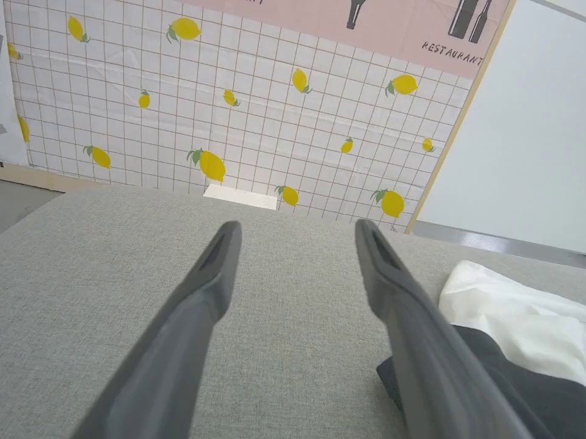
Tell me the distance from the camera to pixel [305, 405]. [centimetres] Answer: around 21.0 cm
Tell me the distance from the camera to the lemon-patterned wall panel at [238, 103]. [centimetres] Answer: around 82.5 cm
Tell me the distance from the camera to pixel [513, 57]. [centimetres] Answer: around 95.2 cm
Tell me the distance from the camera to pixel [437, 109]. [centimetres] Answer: around 84.2 cm
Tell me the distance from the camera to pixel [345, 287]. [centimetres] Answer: around 32.1 cm
